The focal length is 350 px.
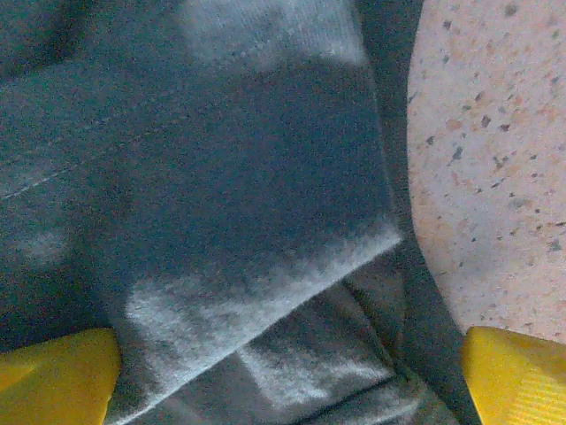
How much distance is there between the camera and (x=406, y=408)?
0.111 m

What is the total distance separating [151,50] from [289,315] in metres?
0.079

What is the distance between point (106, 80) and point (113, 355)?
0.230ft

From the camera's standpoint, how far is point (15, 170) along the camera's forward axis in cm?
8.0

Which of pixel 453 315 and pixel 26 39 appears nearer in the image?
pixel 26 39

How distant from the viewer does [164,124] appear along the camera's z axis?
8.4cm

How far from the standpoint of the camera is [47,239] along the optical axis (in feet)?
0.278

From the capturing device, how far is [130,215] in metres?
0.088

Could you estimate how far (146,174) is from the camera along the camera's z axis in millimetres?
86

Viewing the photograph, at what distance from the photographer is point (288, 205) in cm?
9.3

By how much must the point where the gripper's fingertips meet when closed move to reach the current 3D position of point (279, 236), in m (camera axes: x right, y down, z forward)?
(-0.003, -0.029, 0.000)

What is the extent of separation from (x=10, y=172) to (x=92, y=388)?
5.5cm

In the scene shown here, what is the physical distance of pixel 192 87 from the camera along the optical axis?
0.083 m

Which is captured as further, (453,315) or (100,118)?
(453,315)

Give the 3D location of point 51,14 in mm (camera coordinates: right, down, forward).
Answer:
(-55, -47, 80)

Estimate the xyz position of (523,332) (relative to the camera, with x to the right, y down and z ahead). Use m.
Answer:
(0.079, 0.038, 0.112)

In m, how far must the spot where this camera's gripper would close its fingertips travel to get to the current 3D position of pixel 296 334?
0.010

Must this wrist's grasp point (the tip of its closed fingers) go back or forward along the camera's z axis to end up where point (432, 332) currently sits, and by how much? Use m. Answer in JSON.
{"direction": "forward", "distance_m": 0.018}

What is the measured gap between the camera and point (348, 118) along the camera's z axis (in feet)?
0.294

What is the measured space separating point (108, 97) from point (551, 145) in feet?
0.384

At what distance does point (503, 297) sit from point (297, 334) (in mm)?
66

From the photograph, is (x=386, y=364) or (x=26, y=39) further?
(x=386, y=364)

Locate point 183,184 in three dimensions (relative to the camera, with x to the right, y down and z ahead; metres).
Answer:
(-0.026, -0.008, 0.088)

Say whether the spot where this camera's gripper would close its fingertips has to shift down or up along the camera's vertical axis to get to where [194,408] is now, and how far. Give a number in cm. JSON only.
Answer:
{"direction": "down", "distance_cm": 2.6}

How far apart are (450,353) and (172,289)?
91 mm
